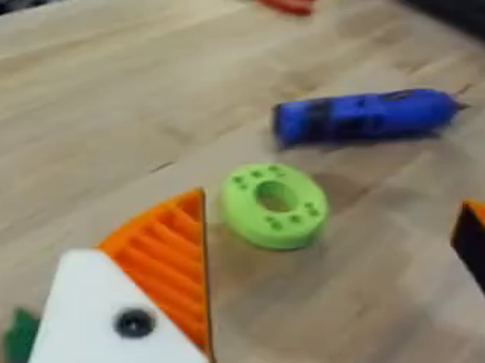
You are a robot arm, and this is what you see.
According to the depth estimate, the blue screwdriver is 0.54 m from the camera.
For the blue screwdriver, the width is 0.04 m.
